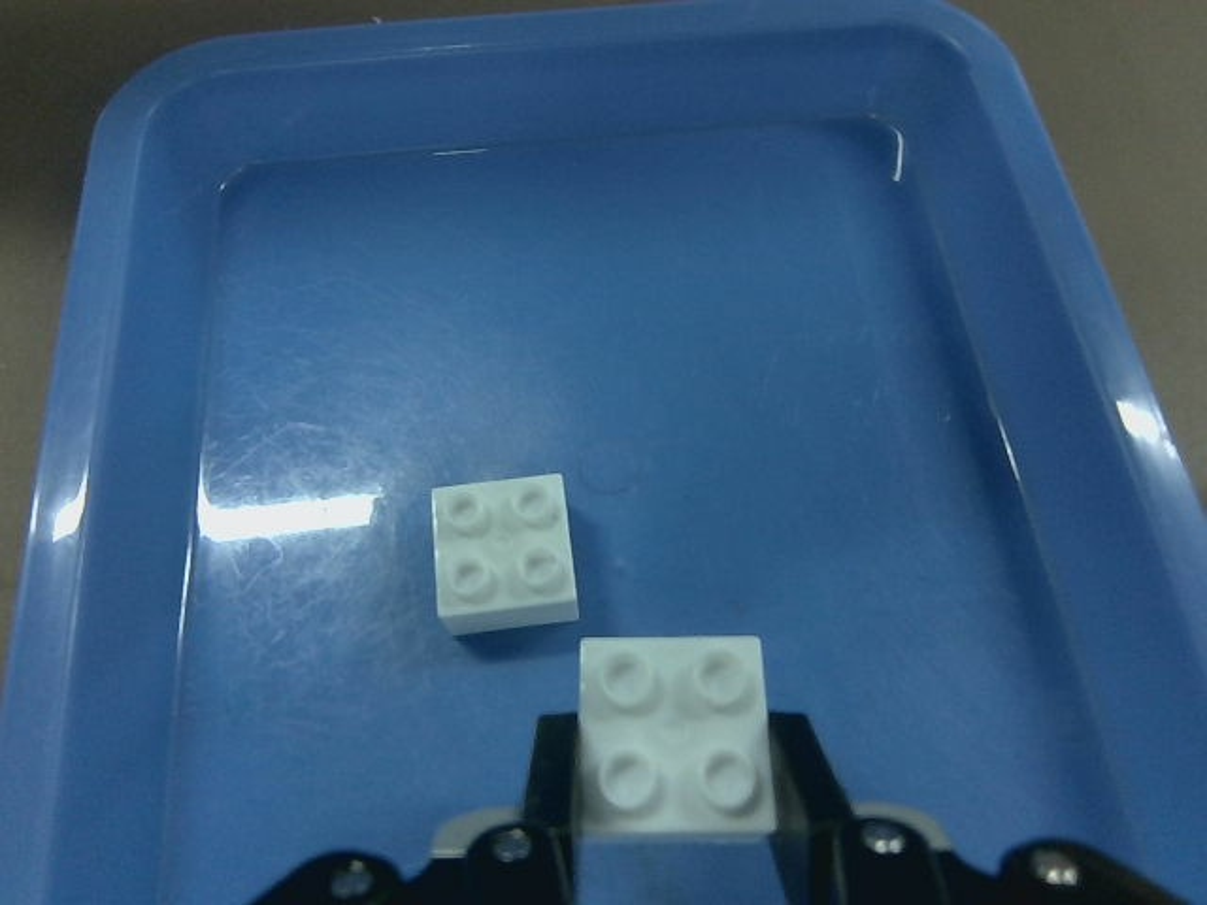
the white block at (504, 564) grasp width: 3 cm.
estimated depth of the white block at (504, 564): 20 cm.
